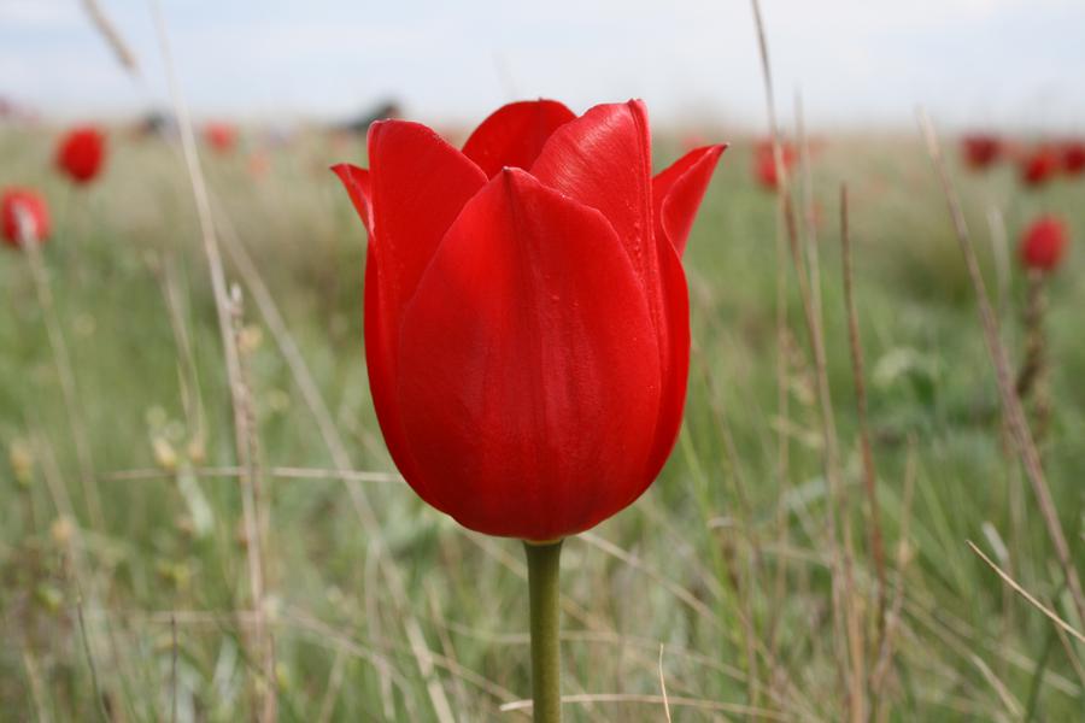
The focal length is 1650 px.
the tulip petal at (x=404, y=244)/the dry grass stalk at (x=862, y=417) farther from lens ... The dry grass stalk.
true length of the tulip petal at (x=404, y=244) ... 5.2cm.
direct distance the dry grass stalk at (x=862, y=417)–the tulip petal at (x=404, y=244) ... 11.6cm.
